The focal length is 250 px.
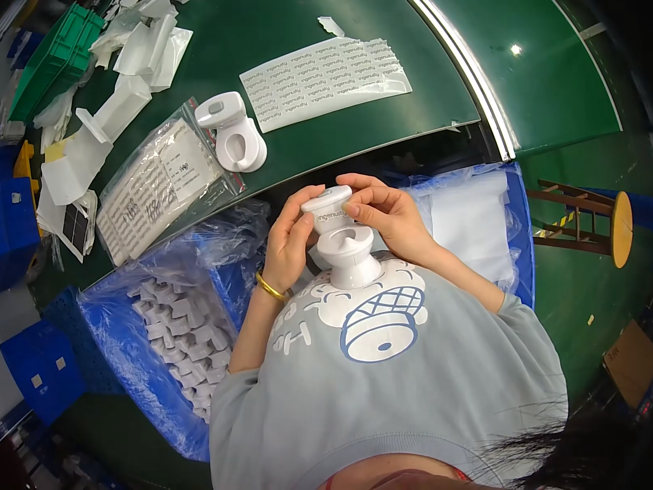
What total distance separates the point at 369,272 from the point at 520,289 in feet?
3.40

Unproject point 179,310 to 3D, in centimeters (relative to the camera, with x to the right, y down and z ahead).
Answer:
(-45.0, 19.9, 65.9)

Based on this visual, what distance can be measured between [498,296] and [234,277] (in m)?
0.46

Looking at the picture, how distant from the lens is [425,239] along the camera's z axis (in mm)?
283

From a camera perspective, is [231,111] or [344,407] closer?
[344,407]

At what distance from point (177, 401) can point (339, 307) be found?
815 mm

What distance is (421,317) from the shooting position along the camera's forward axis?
223 millimetres

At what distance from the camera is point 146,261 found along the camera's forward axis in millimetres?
396

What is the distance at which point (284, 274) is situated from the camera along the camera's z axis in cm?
29.4

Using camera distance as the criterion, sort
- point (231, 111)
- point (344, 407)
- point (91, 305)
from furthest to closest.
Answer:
point (91, 305)
point (231, 111)
point (344, 407)

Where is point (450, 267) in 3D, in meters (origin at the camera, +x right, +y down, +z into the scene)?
(0.159, 0.026, 0.292)

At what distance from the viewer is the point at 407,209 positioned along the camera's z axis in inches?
11.18

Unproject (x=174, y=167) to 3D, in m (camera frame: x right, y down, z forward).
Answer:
(-0.254, -0.138, 0.356)

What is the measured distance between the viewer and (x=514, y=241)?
0.84 meters

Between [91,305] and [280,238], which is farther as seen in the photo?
[91,305]

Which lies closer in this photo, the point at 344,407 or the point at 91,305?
the point at 344,407

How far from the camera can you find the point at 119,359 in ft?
1.65

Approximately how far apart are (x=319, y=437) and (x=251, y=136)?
357 millimetres

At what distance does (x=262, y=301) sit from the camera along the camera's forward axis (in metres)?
0.31

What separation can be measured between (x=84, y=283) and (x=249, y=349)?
0.53 meters

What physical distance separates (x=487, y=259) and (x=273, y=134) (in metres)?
0.92

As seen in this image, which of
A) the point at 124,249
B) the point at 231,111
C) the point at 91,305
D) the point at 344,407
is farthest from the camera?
the point at 91,305

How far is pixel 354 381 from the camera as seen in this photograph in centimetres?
19.7
